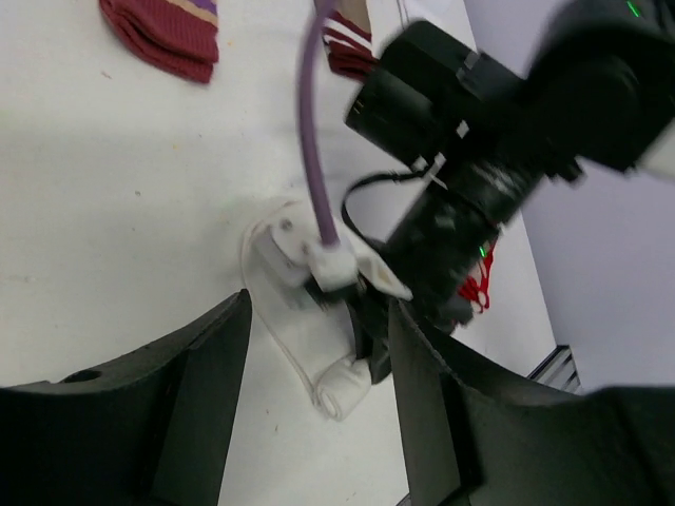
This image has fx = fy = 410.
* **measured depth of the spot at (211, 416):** 0.105 metres.
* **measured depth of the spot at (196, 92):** 0.293 metres.
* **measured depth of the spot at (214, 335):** 0.106 metres.
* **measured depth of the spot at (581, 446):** 0.039 metres.
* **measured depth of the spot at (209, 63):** 0.293 metres.
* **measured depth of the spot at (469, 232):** 0.239 metres.
